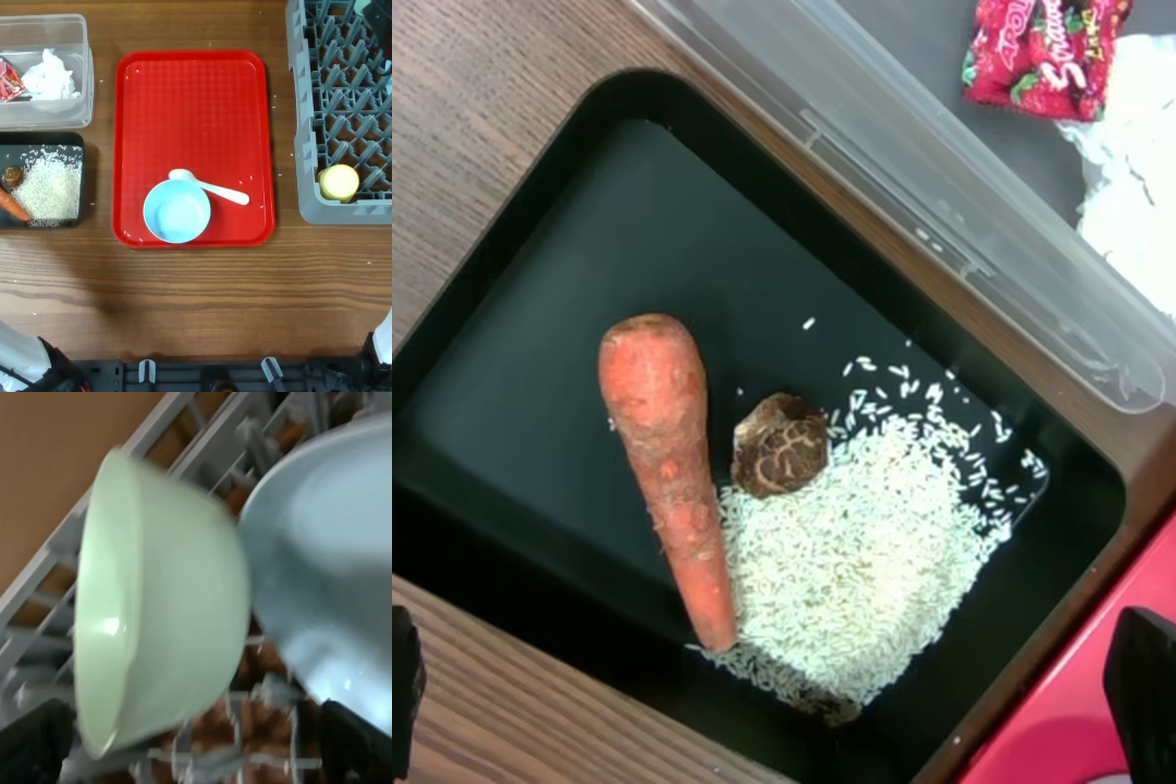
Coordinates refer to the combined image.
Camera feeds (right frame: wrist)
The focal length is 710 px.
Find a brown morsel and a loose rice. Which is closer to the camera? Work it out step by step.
Brown morsel: pixel (778, 445), depth ≈ 27.4 cm
Loose rice: pixel (867, 534), depth ≈ 31.5 cm
Compare the depths: 27.4 < 31.5
Answer: brown morsel
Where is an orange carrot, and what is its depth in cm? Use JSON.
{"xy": [665, 471], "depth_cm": 25.9}
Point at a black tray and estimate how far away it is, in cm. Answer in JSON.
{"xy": [486, 414], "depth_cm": 26.9}
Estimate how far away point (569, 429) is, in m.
0.277
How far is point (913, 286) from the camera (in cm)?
27.7
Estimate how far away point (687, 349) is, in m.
0.245
